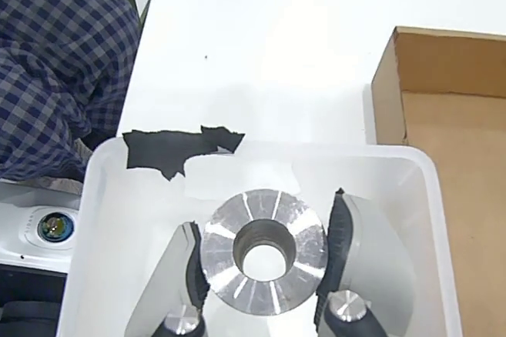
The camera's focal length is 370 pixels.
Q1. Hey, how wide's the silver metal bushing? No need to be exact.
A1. 4 cm

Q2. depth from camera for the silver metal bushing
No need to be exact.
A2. 12 cm

